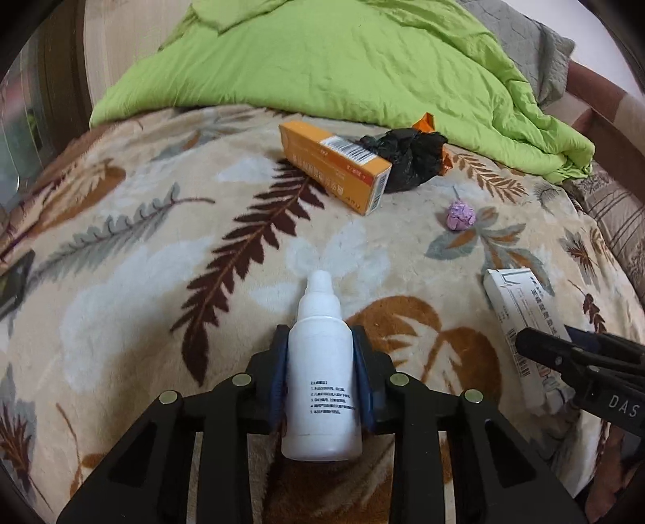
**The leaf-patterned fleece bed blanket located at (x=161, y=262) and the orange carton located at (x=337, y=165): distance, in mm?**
147mm.

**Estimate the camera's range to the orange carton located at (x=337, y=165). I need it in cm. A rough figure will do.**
18cm.

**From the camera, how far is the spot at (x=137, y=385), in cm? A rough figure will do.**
9cm.

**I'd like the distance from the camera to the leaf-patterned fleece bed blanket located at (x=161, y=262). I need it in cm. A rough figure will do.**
14cm.

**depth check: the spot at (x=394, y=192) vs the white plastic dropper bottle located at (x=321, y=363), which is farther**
The spot at (x=394, y=192).

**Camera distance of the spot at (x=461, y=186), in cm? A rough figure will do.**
26cm.

